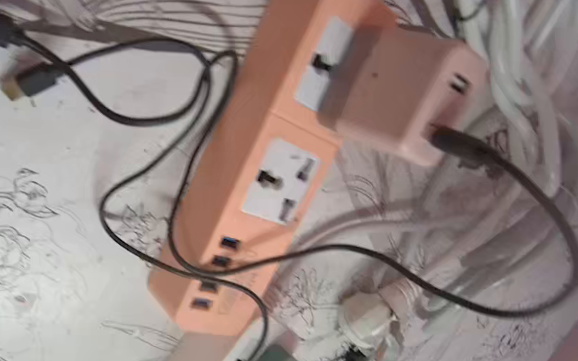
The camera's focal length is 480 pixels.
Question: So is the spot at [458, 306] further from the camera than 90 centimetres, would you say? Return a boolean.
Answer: False

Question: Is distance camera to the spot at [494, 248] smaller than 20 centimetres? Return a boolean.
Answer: False

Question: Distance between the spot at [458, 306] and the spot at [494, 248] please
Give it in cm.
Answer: 9.5 centimetres

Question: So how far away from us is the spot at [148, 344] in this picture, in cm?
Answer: 25.3 centimetres

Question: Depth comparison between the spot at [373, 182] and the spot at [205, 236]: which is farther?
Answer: The spot at [373, 182]

